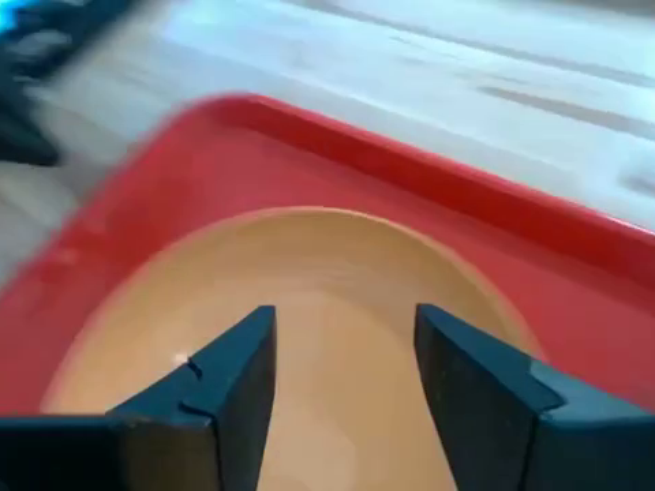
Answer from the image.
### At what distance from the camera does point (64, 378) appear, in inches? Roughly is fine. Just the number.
9

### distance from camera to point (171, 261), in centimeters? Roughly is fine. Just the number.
27

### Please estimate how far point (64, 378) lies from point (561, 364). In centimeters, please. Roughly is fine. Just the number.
27

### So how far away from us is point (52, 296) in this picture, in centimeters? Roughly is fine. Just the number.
31

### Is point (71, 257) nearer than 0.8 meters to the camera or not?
yep

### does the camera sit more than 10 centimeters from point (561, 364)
yep

